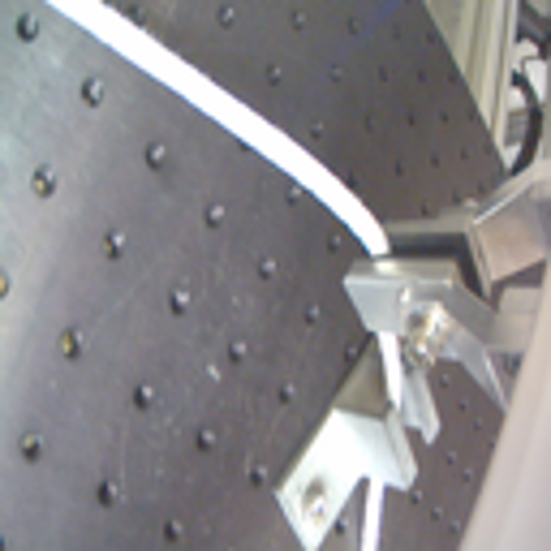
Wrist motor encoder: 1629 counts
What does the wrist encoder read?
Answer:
The wrist motor encoder reads 1629 counts.
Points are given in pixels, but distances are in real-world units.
Please compute the straight-line distance between the spot at (432,479) and the spot at (105,372).
Answer:
18.0 cm.
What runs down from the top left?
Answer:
It is a white cable.
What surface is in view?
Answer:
It is a dark metal surface with a regular grid of holes.
I need the actual distance from the spot at (264,488) to the fixture seen at (346,462), not the on-screen one.
Answer:
3.9 cm.
Work out how far the fixture seen at (346,462) is from the camera's viewpoint.
Answer:
17.9 cm.
How much distance lies between the spot at (277,312) and the spot at (393,363), point to point?
Answer:
4.8 cm.
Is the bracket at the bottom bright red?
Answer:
No, the bracket at the bottom is silvery metal.
